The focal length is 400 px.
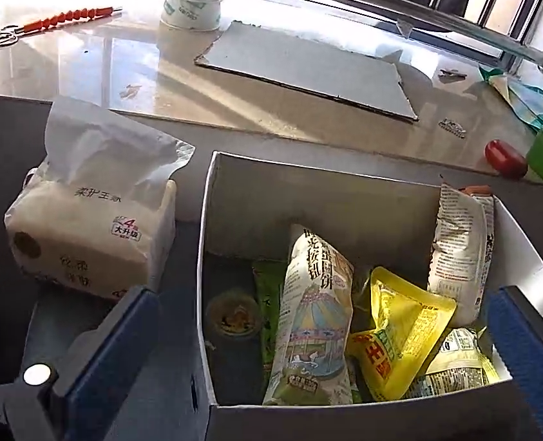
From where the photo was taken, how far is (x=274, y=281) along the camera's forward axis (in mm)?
372

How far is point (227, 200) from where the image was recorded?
1.135ft

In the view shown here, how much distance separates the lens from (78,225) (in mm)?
283

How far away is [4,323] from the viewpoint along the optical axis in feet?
1.159

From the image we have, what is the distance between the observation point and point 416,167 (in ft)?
1.274

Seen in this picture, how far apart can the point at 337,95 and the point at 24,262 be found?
38.5 centimetres

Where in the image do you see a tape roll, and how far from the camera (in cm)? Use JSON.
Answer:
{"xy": [191, 10], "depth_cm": 51.0}

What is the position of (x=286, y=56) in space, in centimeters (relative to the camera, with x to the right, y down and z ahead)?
(1.7, -22.7, 51.7)

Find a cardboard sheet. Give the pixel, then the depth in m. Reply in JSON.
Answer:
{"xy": [309, 67], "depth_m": 0.500}

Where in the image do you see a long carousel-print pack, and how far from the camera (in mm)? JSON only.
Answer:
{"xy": [312, 321], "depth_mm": 270}

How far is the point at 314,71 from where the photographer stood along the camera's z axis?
49.6 cm

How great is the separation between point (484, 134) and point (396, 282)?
29.2cm

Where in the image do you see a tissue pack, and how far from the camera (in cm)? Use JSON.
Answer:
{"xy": [96, 225], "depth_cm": 28.6}

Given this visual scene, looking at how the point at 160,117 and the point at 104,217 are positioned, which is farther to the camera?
the point at 160,117

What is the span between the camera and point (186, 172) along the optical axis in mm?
362

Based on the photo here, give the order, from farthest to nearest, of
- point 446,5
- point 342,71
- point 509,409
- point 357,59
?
point 446,5, point 357,59, point 342,71, point 509,409

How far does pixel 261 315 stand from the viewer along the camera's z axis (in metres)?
0.331

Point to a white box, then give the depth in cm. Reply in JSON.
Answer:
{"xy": [335, 431], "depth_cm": 21.0}

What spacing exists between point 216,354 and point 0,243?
0.324 metres

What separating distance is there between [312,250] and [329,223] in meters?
0.053

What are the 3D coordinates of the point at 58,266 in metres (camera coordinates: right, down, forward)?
(-0.179, 0.043, 0.296)

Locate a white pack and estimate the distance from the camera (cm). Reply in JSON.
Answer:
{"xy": [464, 244], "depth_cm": 32.8}

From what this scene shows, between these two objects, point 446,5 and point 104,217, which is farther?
point 446,5
